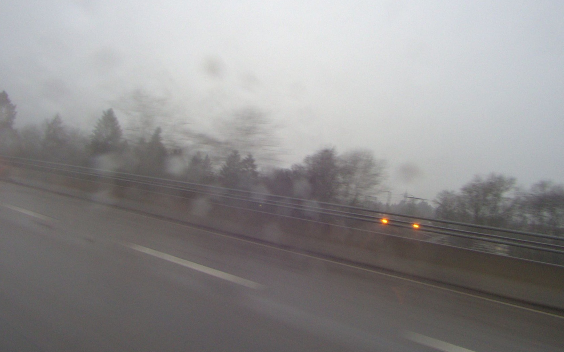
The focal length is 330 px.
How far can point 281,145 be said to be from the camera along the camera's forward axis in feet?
71.4

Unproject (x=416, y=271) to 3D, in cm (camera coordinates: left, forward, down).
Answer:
(-302, 749, 207)

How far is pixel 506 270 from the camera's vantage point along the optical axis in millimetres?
6859

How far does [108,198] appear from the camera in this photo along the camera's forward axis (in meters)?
13.3

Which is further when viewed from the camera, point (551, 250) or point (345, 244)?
point (345, 244)

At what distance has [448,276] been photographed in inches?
283

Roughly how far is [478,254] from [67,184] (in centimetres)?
1631

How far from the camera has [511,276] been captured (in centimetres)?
680

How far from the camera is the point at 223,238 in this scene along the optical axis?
934 centimetres

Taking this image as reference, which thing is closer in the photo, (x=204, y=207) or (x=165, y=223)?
(x=165, y=223)

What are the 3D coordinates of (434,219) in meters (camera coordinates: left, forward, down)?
(-3.54, 7.78, 0.98)

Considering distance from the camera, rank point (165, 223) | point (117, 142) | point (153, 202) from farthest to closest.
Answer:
point (117, 142) > point (153, 202) > point (165, 223)

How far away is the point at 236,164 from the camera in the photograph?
2000 centimetres

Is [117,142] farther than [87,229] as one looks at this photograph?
Yes

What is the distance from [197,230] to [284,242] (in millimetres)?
2919

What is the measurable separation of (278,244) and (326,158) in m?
52.0

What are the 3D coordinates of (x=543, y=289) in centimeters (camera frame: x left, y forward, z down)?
(-504, 650, 212)

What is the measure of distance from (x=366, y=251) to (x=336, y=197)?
47969mm

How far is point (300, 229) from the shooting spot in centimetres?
912

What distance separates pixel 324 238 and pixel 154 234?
14.3ft

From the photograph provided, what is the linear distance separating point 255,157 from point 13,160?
1992 cm

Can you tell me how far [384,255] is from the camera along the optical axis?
7.96m

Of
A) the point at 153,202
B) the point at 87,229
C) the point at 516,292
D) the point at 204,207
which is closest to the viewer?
the point at 516,292
